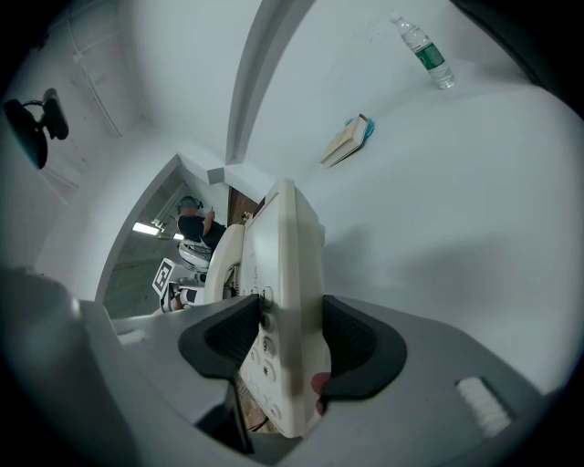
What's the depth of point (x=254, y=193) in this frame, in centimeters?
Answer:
It's 177.9 centimeters away.
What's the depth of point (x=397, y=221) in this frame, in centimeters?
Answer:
It's 17.8 centimeters away.
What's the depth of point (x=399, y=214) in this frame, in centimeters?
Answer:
It's 18.0 centimeters away.
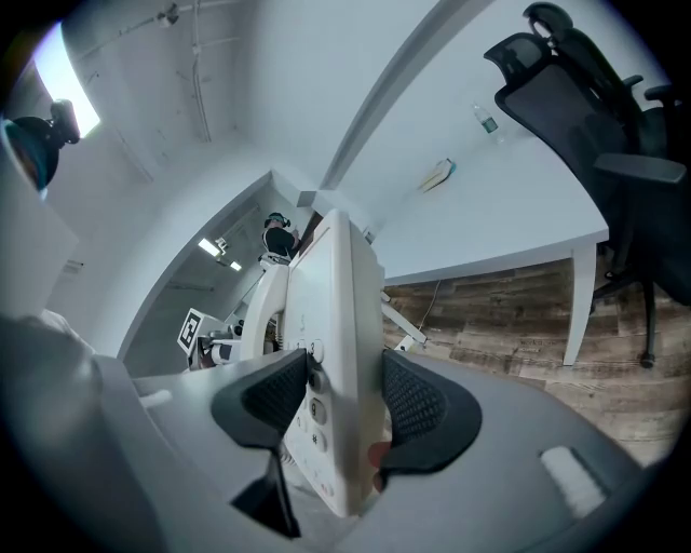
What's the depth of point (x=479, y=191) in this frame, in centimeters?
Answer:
It's 41.7 centimeters away.
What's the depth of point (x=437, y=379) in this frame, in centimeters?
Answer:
It's 5.6 centimeters away.
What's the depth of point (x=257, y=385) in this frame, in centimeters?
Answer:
It's 5.3 centimeters away.
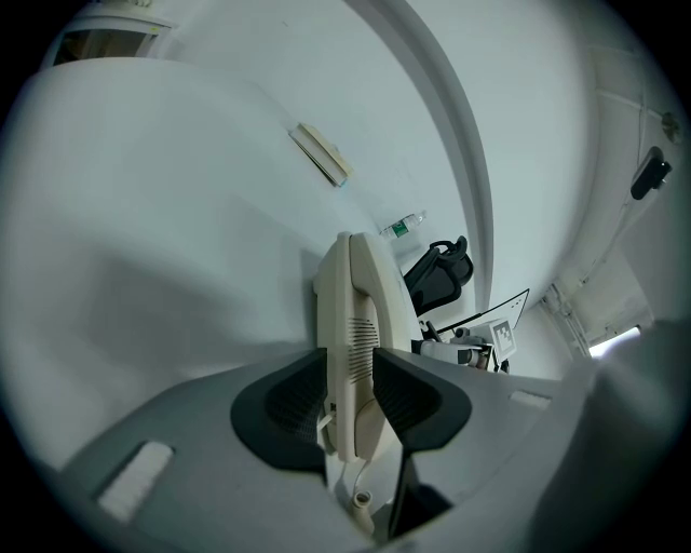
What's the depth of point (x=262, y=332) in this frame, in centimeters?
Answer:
It's 11.7 centimeters away.
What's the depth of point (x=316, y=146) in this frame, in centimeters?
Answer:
It's 40.2 centimeters away.
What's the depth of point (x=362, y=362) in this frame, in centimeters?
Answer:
It's 10.8 centimeters away.
